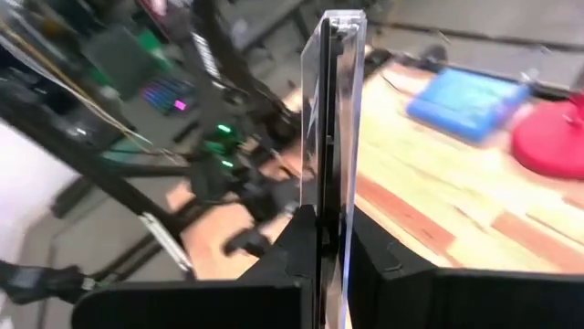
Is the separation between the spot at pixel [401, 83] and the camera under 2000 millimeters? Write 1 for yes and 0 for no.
1

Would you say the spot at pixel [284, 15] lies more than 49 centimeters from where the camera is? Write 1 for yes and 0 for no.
1

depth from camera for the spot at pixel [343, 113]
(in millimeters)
The camera is 79 millimeters from the spot at pixel [343, 113].

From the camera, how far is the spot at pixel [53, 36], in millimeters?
Approximately 2734 millimeters.

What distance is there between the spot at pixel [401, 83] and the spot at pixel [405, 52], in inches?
Somewhere around 4.4 inches.

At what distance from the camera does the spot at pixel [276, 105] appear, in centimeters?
The spot at pixel [276, 105] sits about 72.5 centimeters away.

